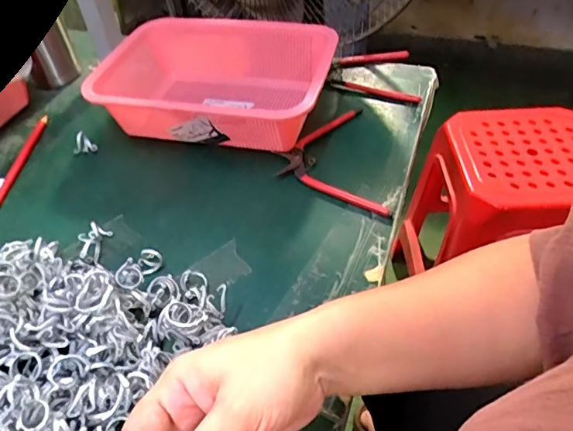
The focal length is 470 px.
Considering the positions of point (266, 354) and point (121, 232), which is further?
point (121, 232)

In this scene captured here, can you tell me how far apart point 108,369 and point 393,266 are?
1140mm

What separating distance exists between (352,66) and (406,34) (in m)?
1.623

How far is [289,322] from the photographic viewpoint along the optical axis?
0.269 metres

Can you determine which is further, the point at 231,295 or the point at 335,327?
the point at 231,295

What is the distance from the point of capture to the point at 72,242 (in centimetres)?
47.1

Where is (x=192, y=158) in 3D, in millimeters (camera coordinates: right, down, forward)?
(-107, -65, 539)

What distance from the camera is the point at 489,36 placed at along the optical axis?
6.616 feet

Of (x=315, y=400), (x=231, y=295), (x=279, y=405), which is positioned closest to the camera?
(x=279, y=405)

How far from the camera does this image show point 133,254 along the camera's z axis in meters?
0.455

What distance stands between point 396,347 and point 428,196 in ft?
2.831

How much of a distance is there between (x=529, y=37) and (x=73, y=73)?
6.469 ft

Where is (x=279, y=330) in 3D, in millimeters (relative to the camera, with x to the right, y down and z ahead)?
(-4, 63, 262)

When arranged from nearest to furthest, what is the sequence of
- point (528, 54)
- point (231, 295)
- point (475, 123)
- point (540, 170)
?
point (231, 295) → point (540, 170) → point (475, 123) → point (528, 54)

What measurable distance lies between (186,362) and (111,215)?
28.8cm

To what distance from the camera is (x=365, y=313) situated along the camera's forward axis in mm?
280

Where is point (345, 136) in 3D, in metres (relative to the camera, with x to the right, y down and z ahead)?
(0.068, -0.092, 0.548)

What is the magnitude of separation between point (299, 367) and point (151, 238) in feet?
0.866

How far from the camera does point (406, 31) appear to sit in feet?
6.799

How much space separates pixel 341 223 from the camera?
0.460 m

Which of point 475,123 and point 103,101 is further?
point 475,123

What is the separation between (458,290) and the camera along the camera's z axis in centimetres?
29.7

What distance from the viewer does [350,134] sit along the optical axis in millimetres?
551
